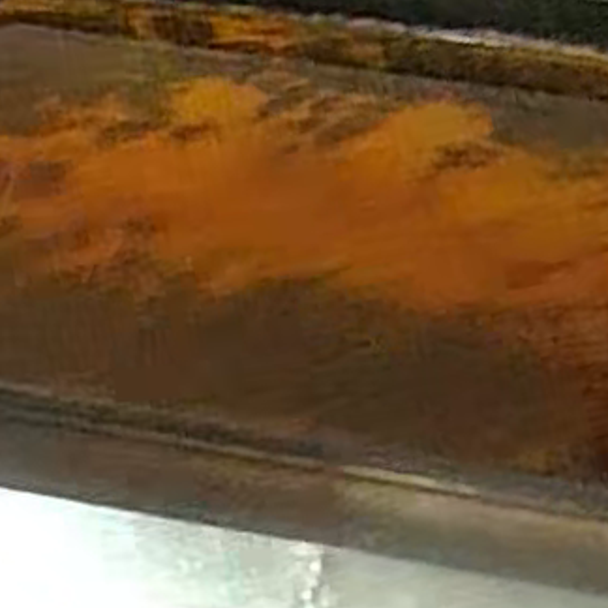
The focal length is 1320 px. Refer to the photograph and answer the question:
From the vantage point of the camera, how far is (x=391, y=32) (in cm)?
93.1

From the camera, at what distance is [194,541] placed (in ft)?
2.142

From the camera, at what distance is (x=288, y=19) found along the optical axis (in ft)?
3.090

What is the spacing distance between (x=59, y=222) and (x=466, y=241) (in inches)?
9.84

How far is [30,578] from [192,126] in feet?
1.093

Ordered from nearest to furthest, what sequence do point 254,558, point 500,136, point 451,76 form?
1. point 254,558
2. point 500,136
3. point 451,76

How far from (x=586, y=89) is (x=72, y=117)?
1.162ft

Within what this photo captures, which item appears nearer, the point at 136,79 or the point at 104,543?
the point at 104,543

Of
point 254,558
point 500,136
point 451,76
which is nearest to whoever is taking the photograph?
point 254,558

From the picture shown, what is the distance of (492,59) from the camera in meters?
0.929

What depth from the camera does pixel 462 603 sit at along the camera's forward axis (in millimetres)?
630

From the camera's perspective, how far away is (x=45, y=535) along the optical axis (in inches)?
25.99

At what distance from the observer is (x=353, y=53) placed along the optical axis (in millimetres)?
942

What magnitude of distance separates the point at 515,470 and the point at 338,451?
0.090 meters

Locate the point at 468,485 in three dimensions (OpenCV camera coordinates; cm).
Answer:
(8.3, 9.2, 66.7)

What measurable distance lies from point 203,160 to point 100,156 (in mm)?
66

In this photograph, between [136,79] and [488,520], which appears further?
[136,79]

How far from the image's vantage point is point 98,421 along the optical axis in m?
0.695

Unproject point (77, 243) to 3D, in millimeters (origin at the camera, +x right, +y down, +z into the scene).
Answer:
(-139, -37, 806)

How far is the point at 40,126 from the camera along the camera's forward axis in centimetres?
86.3

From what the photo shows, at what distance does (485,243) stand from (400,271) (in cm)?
5.5

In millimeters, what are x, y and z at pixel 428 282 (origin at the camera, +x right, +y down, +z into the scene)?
(74, -13, 786)

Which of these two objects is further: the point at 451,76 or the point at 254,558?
the point at 451,76
